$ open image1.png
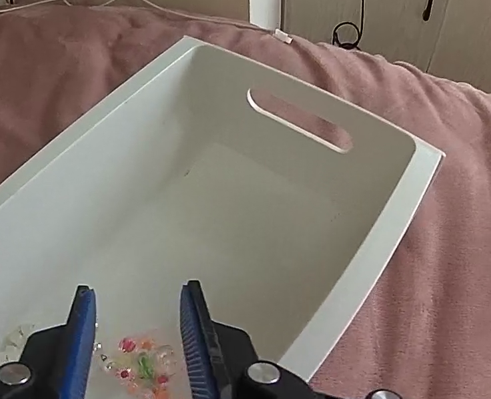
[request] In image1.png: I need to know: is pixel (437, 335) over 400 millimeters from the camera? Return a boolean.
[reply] False
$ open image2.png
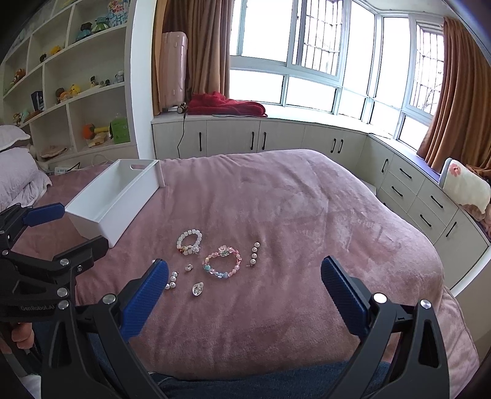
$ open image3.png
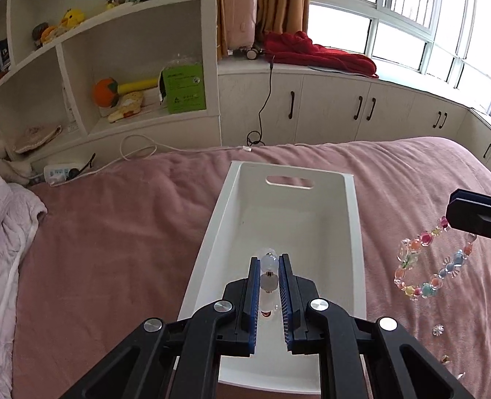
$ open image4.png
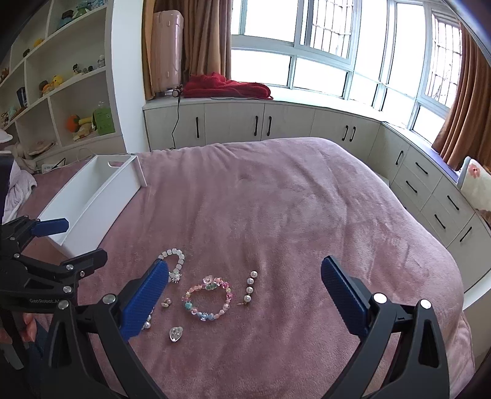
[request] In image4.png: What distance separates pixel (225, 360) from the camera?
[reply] The depth of pixel (225, 360) is 194 millimeters.
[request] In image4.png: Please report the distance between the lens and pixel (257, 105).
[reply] From where the picture was taken, pixel (257, 105) is about 987 millimeters away.
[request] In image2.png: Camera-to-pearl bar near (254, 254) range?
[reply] From where the picture was taken, the pearl bar near (254, 254) is about 394 millimeters away.
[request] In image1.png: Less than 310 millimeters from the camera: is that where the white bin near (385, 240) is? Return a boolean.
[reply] True
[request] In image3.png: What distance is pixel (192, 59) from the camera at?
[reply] From the lens, pixel (192, 59) is about 431 millimeters away.
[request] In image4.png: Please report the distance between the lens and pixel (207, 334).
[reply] Along the camera's viewing axis, pixel (207, 334) is 227 millimeters out.
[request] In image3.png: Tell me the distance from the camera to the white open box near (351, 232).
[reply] The camera is separated from the white open box near (351, 232) by 244 millimeters.
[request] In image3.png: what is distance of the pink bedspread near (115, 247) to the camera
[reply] Seen from the camera, the pink bedspread near (115, 247) lies at a depth of 345 millimeters.
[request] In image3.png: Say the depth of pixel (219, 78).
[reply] Pixel (219, 78) has a depth from the camera of 768 millimeters.
